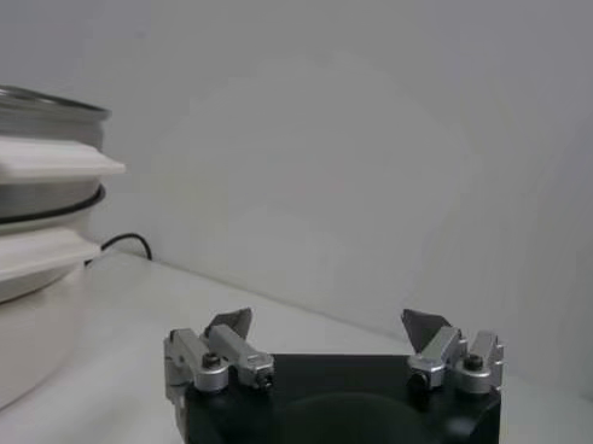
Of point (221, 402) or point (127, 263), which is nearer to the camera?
point (221, 402)

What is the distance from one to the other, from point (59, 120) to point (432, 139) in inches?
15.05

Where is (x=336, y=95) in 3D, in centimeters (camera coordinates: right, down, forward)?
(5.1, -16.0, 50.1)

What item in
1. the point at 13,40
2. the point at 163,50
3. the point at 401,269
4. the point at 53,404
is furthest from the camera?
the point at 13,40

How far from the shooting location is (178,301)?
50.6 centimetres

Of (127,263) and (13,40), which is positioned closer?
(127,263)

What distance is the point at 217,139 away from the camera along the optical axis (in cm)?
56.2

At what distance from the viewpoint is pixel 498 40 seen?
1.417 ft

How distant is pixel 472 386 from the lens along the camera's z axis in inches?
5.70

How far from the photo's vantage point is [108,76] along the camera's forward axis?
604mm

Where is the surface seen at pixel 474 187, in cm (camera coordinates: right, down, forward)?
(21.2, -4.1, 46.3)

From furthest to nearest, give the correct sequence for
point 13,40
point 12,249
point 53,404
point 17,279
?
point 13,40 > point 53,404 > point 17,279 > point 12,249

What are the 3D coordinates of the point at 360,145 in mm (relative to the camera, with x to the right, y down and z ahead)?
(82, -97, 500)

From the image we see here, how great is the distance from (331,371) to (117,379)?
0.877ft

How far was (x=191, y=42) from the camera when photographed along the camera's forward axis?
0.556m

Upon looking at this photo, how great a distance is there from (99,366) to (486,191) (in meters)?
0.446

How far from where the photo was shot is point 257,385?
0.143m

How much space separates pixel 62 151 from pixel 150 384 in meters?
0.213

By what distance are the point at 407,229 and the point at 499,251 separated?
0.364ft

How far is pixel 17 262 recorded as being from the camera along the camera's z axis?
9.00 inches

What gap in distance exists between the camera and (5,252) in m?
0.228

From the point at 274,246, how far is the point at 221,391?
418mm

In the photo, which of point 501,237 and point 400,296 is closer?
point 501,237
